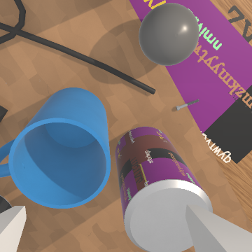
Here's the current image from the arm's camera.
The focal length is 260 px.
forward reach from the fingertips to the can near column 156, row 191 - 4.5 cm.
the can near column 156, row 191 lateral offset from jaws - Right 3.4 cm.
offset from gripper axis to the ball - Right 5.1 cm and up 8.3 cm.
